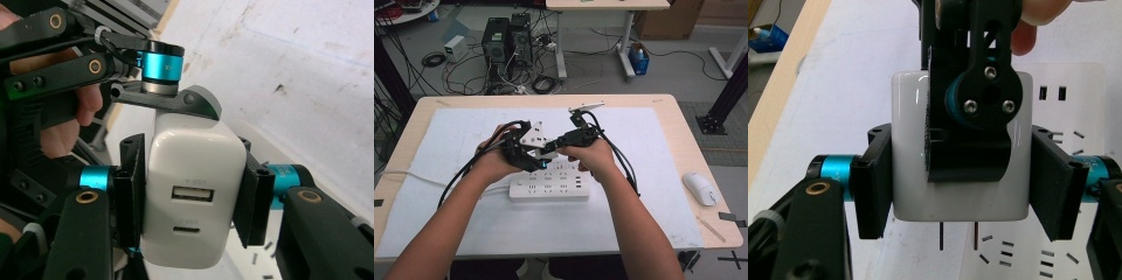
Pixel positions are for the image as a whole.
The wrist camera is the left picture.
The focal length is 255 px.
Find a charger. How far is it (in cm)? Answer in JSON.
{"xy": [192, 158], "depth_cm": 7.5}
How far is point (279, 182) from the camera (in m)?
0.08
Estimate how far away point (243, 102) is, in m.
0.27
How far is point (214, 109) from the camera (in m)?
0.09
